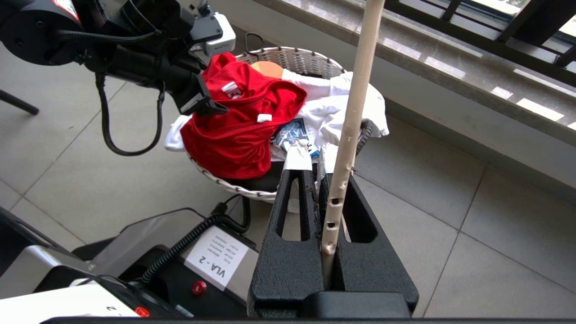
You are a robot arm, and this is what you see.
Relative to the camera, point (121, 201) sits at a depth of 90.5cm.
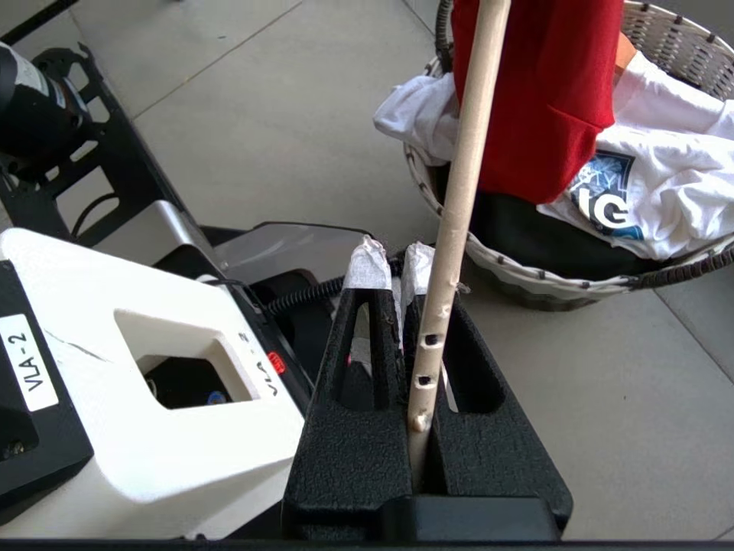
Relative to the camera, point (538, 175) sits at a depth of 48.5cm.
